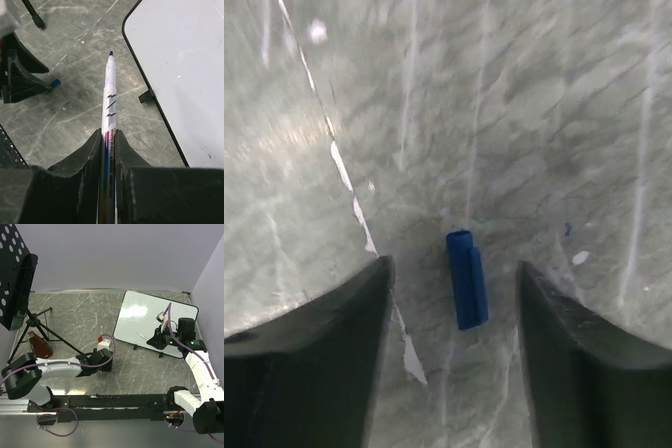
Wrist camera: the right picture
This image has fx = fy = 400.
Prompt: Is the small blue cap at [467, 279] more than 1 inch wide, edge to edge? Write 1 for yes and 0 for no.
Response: 0

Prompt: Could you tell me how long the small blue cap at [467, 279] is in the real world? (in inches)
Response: It's 1.6 inches long.

